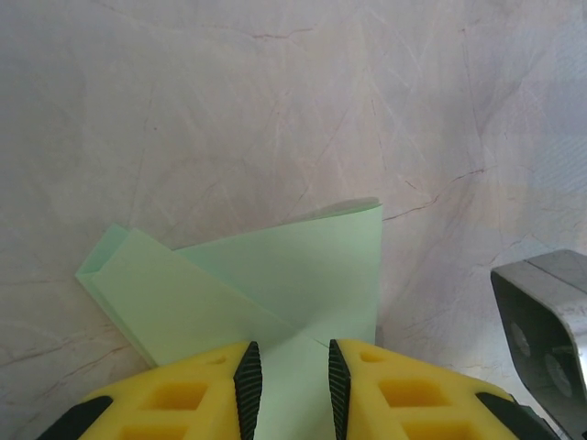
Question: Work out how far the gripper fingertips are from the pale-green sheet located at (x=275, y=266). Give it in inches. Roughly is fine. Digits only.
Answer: 1

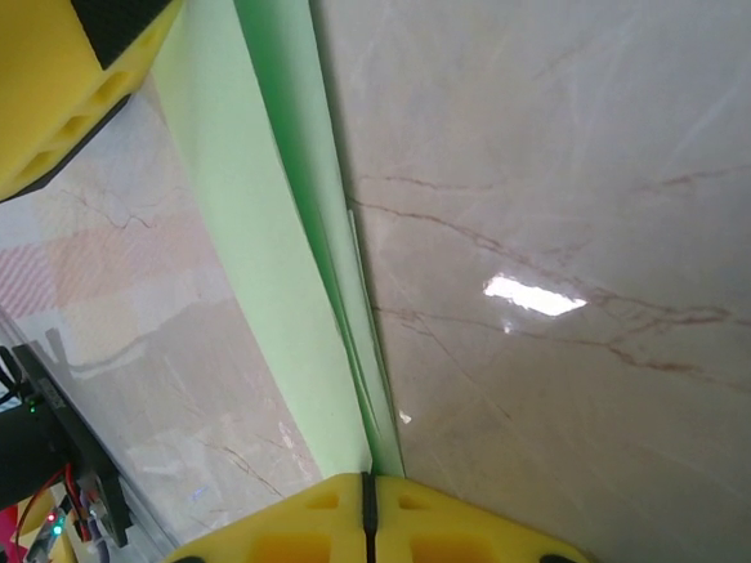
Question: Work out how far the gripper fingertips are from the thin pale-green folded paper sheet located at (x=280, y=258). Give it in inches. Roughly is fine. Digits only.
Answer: 2

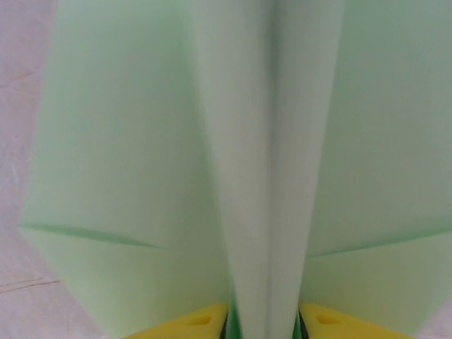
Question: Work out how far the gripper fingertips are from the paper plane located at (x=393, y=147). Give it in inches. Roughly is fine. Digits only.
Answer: 2

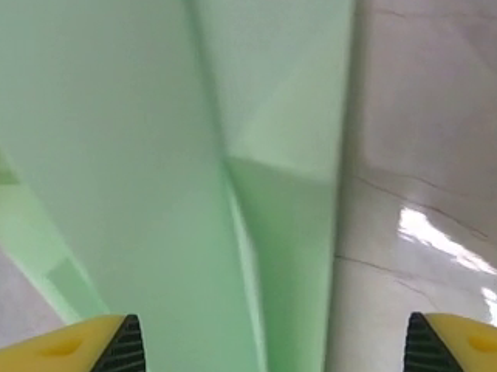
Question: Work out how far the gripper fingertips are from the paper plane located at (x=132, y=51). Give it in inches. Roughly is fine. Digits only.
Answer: 3

